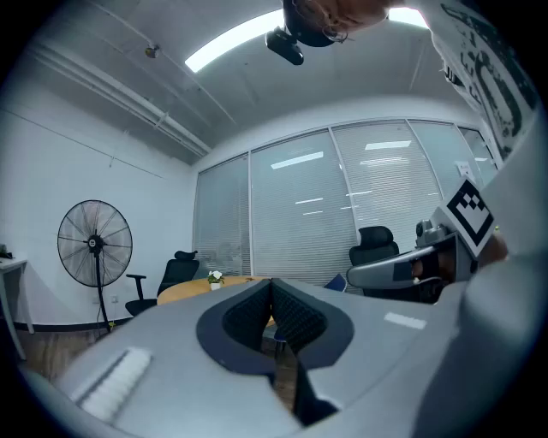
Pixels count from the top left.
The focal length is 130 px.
I want to know how far the surface at [185, 194] is from the surface at [322, 215]. Answer in meters. Digits only. 2.19
How far is the surface at [185, 194] from where the picture was taken? Answer in meters. Digits only. 2.02
I need to know which of the surface at [322, 215] and the surface at [272, 139] is farther from the camera. surface at [272, 139]
How far into the scene is the surface at [260, 261], counting from the camera? Answer in meters. Digits only. 1.39
camera to the surface at [230, 106] distance pls
Answer in meters. Digits only. 1.91
Does the surface at [282, 273] fall at a range of less than 3 metres from the camera? Write 1 for yes and 0 for no. 1
